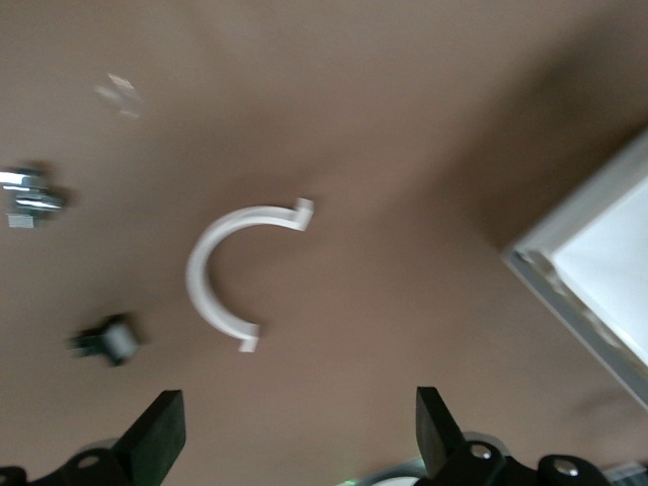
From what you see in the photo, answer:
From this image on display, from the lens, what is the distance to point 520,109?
38.4 cm

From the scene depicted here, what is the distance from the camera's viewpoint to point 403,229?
0.432m

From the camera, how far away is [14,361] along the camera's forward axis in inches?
18.34

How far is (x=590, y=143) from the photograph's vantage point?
1.332 ft

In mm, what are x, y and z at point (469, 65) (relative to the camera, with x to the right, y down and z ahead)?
(131, -168, 360)

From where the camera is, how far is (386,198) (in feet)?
1.358

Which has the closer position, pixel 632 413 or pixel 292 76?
pixel 292 76

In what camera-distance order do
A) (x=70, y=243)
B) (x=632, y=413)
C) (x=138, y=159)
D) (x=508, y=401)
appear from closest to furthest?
1. (x=138, y=159)
2. (x=70, y=243)
3. (x=508, y=401)
4. (x=632, y=413)

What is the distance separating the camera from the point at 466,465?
98 mm

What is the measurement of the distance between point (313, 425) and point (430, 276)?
28.4 cm

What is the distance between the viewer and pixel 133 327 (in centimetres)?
45.9

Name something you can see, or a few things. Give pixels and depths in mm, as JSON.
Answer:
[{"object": "white curved clip", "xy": [199, 273], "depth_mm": 421}]

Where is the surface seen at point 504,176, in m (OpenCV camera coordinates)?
(0.188, -0.075, 0.415)

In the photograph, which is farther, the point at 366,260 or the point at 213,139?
the point at 366,260

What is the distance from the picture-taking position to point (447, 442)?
0.113 m

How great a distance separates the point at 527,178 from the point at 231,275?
0.339 meters

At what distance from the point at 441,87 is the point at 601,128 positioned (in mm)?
180

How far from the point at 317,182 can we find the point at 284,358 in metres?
0.237
